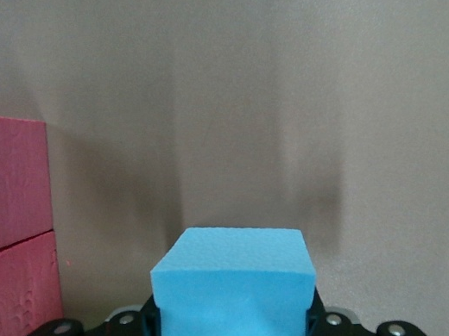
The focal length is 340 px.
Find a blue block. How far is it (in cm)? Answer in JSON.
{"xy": [233, 288], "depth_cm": 12.0}
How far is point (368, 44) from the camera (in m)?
0.17
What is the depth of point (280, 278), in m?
0.12
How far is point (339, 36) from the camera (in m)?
0.17
